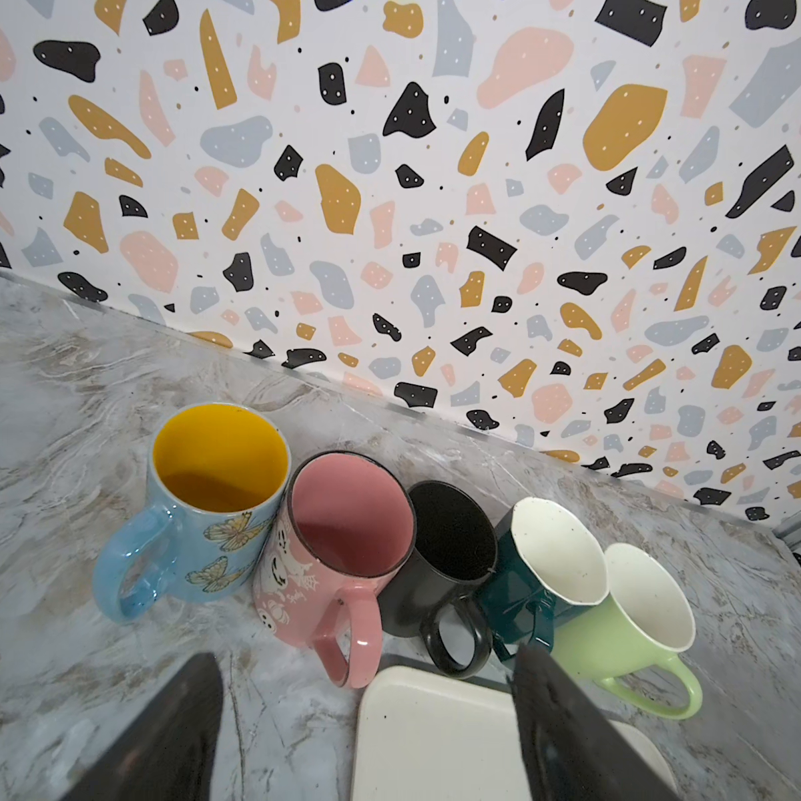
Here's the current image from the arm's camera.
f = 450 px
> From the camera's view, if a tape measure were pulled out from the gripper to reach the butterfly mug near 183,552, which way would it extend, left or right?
left
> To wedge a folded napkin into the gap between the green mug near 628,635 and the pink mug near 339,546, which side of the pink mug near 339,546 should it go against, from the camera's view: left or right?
right
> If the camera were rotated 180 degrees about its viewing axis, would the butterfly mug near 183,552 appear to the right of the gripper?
yes
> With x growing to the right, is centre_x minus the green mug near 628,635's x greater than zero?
no
